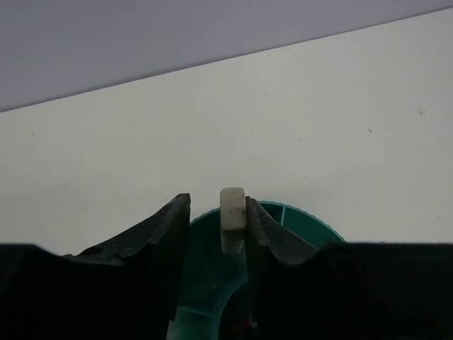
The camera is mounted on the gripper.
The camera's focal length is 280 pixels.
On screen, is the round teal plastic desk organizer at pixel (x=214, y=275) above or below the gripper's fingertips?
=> below
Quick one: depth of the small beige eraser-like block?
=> 127 mm
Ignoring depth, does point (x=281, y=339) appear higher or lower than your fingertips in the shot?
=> lower
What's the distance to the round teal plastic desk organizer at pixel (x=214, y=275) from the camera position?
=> 188 mm
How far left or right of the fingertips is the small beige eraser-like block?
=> right by 10 mm
